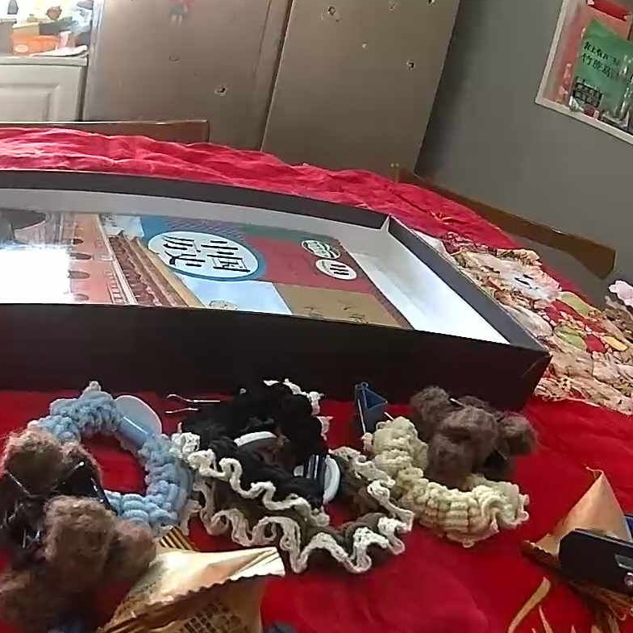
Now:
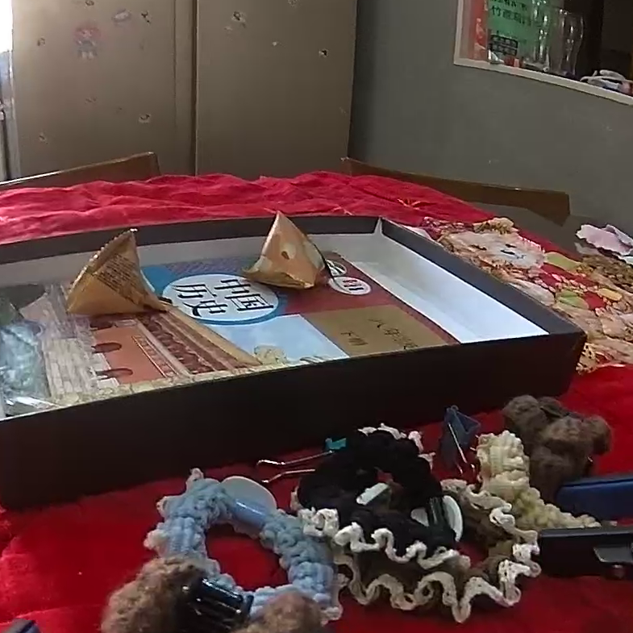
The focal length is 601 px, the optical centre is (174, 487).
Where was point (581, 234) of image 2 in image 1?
[614, 288]
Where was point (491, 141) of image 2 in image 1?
[555, 185]
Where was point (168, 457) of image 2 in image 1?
[85, 373]
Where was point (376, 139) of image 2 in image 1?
[446, 160]
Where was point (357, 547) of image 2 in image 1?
[206, 472]
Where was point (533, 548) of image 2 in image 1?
[401, 525]
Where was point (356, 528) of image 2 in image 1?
[208, 454]
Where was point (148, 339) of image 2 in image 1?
[116, 275]
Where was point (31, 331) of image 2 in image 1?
[17, 250]
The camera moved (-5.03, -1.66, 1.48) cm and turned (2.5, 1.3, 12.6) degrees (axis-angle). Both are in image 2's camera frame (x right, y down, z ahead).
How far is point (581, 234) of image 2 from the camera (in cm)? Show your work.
Same point in image 1: (614, 288)
Lens distortion: too large to triangulate
Depth ~ 66.7 cm
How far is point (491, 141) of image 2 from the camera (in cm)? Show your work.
Same point in image 1: (555, 185)
Lens distortion: too large to triangulate
Depth ~ 106.4 cm
